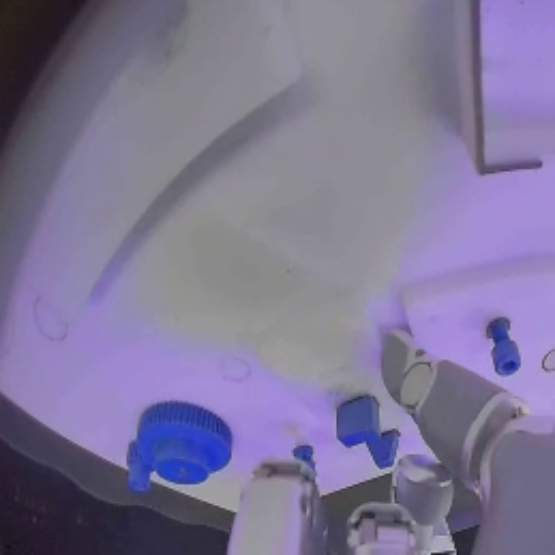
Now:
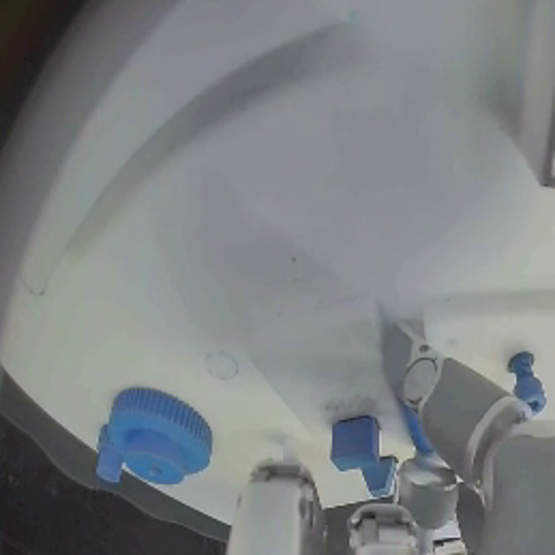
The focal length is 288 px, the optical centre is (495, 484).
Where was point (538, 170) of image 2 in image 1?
[475, 161]
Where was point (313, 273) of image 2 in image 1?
[306, 280]
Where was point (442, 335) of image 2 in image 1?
[423, 313]
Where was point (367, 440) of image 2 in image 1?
[368, 417]
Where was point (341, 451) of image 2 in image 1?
[346, 429]
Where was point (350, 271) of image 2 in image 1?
[336, 273]
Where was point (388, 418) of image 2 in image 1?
[386, 395]
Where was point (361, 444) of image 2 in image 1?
[363, 421]
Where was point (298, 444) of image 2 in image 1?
[308, 430]
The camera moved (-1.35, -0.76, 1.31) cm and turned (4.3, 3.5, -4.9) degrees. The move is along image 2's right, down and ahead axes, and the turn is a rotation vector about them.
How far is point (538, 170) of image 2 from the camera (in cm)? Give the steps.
Match in image 1: (475, 161)
Lens distortion: too large to triangulate
Estimated depth ≈ 5.0 cm
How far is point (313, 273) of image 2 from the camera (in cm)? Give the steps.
Match in image 1: (306, 280)
Lens distortion: too large to triangulate
Estimated depth ≈ 7.0 cm
